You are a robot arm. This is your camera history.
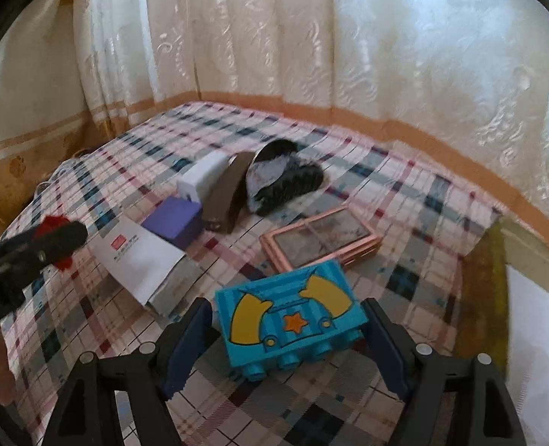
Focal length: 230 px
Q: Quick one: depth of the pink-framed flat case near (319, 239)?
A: 14.5 cm
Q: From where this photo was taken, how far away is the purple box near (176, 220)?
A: 15.8 cm
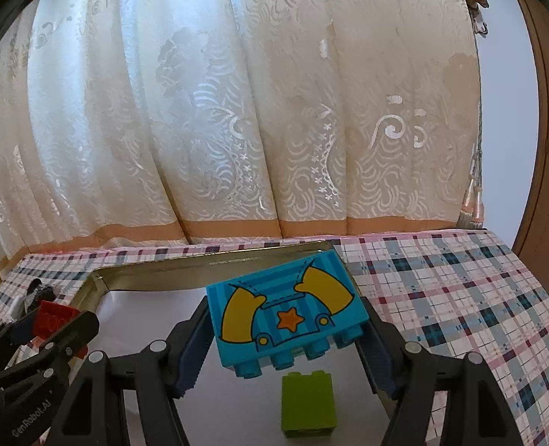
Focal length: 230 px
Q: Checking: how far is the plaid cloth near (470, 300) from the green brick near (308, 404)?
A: 21.8 cm
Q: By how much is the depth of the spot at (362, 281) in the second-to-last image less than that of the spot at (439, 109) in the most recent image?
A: 7.3 cm
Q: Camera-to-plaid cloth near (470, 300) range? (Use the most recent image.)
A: 18.1 cm
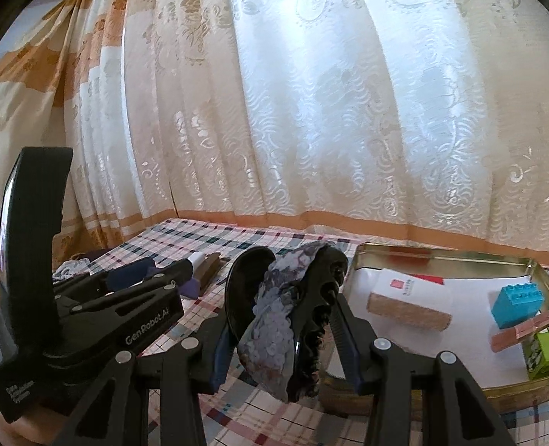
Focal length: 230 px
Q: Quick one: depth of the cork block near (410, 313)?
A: 16.0 cm
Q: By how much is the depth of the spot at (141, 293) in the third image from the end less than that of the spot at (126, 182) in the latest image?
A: 57.5 cm
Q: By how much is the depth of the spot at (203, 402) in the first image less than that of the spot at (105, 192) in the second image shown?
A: 23.4 cm
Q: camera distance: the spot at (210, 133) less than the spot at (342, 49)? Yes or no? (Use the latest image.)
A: no
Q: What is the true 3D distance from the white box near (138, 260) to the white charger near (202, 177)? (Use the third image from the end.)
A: 7.7 cm
